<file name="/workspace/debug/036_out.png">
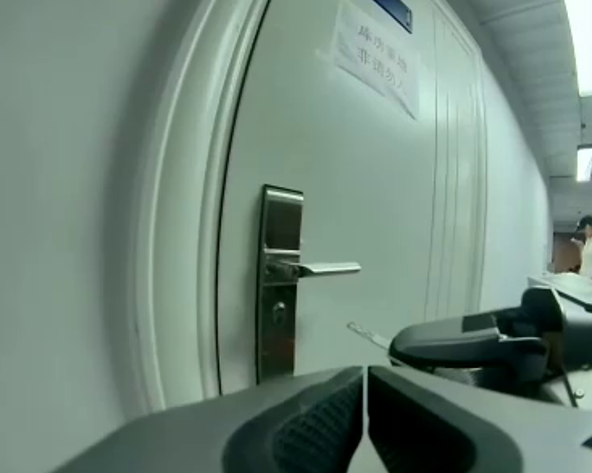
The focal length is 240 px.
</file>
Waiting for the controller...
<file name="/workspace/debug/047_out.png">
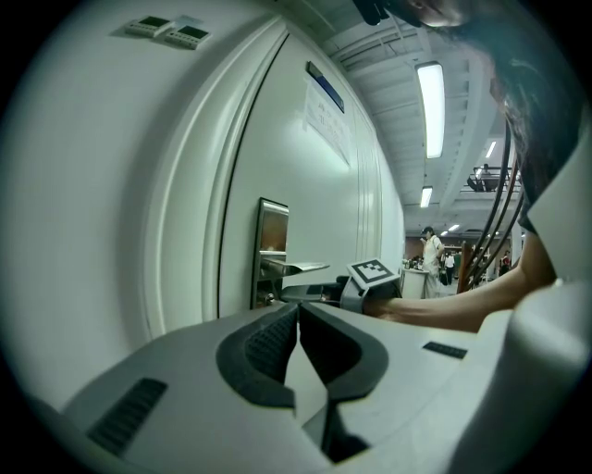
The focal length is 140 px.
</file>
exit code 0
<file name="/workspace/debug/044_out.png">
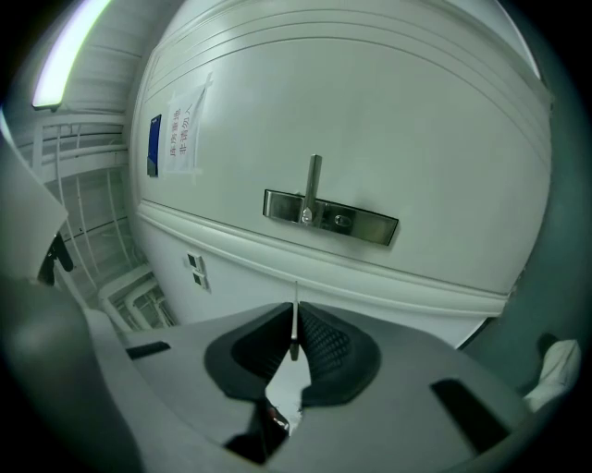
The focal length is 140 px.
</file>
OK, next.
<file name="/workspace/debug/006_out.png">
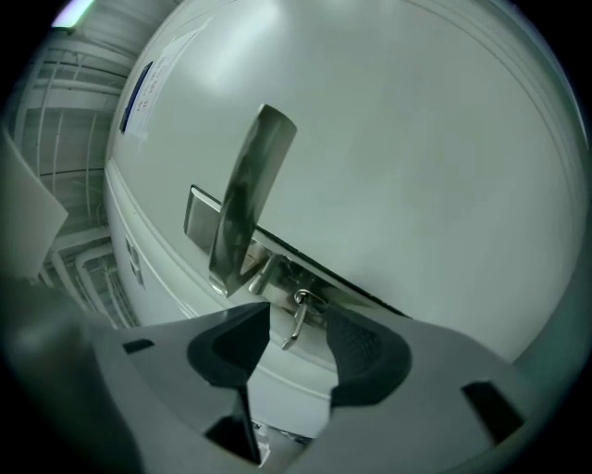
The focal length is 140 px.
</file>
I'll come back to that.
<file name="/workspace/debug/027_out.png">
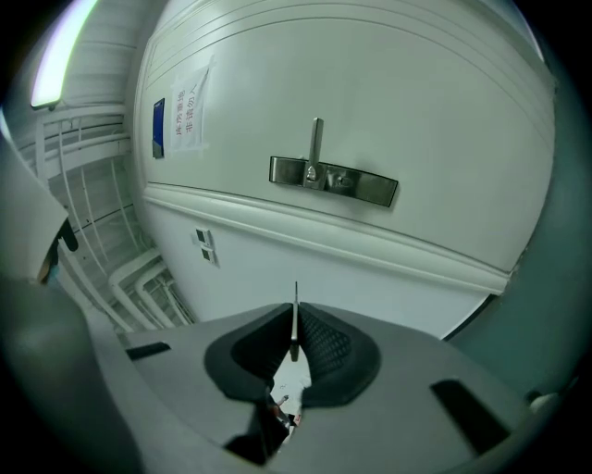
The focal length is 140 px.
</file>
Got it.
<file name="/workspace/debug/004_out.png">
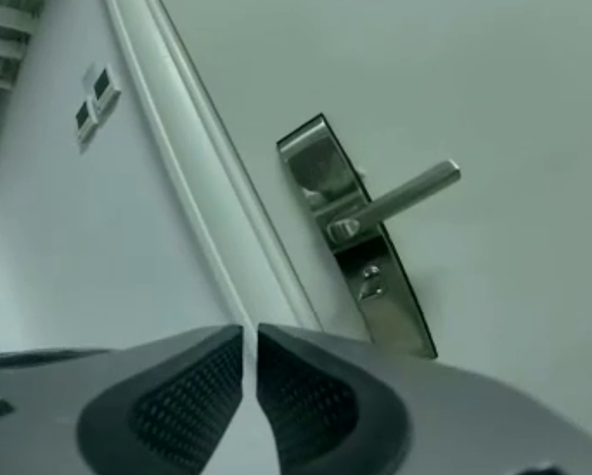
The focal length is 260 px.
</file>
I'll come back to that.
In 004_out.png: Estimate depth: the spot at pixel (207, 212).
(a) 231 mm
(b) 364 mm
(b) 364 mm
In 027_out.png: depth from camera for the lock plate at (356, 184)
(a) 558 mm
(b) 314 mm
(b) 314 mm
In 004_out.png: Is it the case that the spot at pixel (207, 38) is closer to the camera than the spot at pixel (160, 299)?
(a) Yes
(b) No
(a) Yes
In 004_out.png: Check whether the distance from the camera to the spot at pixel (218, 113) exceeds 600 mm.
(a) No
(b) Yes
(a) No
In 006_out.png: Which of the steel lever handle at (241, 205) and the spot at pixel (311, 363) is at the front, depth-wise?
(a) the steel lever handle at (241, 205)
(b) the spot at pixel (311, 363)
(a) the steel lever handle at (241, 205)
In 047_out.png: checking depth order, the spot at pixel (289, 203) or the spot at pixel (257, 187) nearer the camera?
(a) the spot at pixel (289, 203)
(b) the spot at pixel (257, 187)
(b) the spot at pixel (257, 187)
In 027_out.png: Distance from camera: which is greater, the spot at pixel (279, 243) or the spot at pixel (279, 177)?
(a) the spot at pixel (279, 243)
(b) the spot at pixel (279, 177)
(a) the spot at pixel (279, 243)
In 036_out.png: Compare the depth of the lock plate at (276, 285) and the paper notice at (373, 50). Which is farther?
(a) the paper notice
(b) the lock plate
(a) the paper notice
